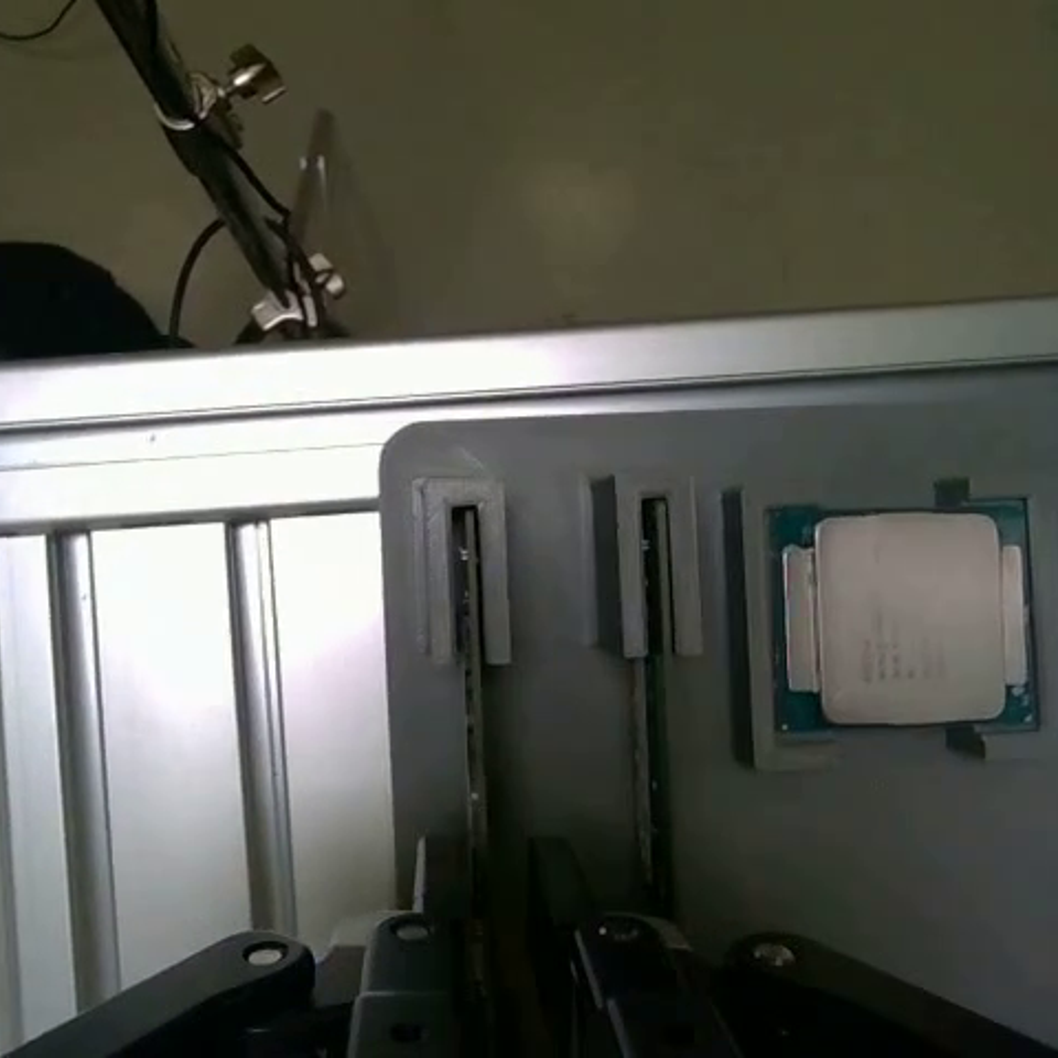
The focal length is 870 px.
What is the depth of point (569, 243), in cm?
106.0
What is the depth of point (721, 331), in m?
0.195
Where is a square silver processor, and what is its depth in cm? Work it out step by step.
Location: (911, 640)
Opposite edges: (910, 515), (916, 725)
Size in the image = sqrt((916 - 910)^2 + (725 - 515)^2) = 210 px
Physical size: about 4.2 cm
Distance = focal length * physical size / size in the image = 870 * 4.2 / 210 = 17.4 cm
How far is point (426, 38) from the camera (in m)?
1.068
